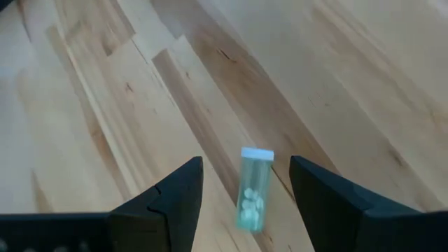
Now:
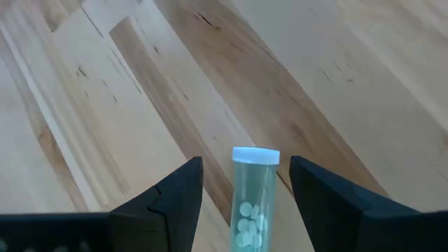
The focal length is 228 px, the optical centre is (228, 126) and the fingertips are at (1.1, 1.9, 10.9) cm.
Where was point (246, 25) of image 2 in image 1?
[254, 60]
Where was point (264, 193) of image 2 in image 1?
[261, 182]
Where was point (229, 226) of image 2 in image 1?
[236, 205]
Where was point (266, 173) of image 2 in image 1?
[263, 167]
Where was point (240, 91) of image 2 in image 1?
[248, 108]
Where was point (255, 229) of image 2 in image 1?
[255, 208]
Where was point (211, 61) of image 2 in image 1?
[228, 85]
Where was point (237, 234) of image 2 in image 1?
[241, 210]
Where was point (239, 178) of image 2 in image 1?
[244, 170]
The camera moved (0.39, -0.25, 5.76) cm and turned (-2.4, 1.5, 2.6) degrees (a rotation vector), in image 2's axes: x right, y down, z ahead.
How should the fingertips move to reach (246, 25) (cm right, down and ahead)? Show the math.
In image 1: (254, 60)
Lens distortion: small
Without the rotation = (254, 60) rotated by (2.4, -1.5, -2.6) degrees = (245, 49)
Disparity in y = 49 - 25 = 24 px
Pixels from centre = 49 - 126 = -77 px
Depth = (focal length · move down - pixels from centre · move ahead) / disparity = (228 · (-0.25) - (-77) · 5.76) / 24 = (-57 - (-443.52)) / 24 = 386.52 / 24 = 16.1 cm
Right of the camera = (x - centre x) · depth / focal length = (246 - 228) · 16.1 / 228 = 1.3 cm
Down from the camera = (y - centre y) · depth / focal length = (25 - 126) · 16.1 / 228 = -7.1 cm
Offset = (right, down, depth) - fingertips = (1.3, -7.1, 16.1) - (1.1, 1.9, 10.9) = (0.2, -9.0, 5.2) cm
Between the fingers? no
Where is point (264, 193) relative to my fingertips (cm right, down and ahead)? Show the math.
In image 1: (261, 182)
Lens distortion: small
Without the rotation = (261, 182) rotated by (2.4, -1.5, -2.6) degrees = (257, 170)
Disparity in y = 170 - 193 = -23 px
Pixels from centre = 170 - 126 = 44 px
Depth = (focal length · move down - pixels from centre · move ahead) / disparity = (228 · (-0.25) - 44 · 5.76) / (-23) = (-57 - 253.44) / (-23) = -310.44 / (-23) = 13.5 cm
Right of the camera = (x - centre x) · depth / focal length = (264 - 228) · 13.5 / 228 = 2.1 cm
Down from the camera = (y - centre y) · depth / focal length = (193 - 126) · 13.5 / 228 = 4.0 cm
Offset = (right, down, depth) - fingertips = (2.1, 4.0, 13.5) - (1.1, 1.9, 10.9) = (1.0, 2.1, 2.6) cm
Between the fingers? no
